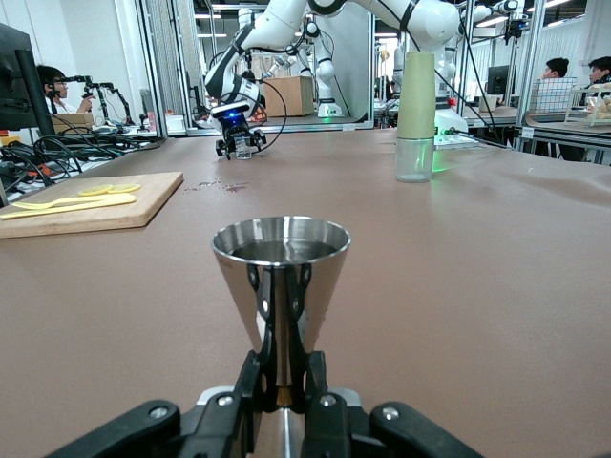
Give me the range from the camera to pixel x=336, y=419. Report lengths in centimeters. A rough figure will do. Its depth is about 11 cm.
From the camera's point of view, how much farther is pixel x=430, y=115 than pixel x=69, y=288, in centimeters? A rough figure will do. Roughly 33 cm.
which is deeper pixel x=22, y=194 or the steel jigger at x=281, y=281 My answer is pixel x=22, y=194.
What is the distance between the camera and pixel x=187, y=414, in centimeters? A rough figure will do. The camera is 12 cm from pixel x=187, y=414.
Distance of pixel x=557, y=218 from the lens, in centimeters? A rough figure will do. Maybe 49 cm.
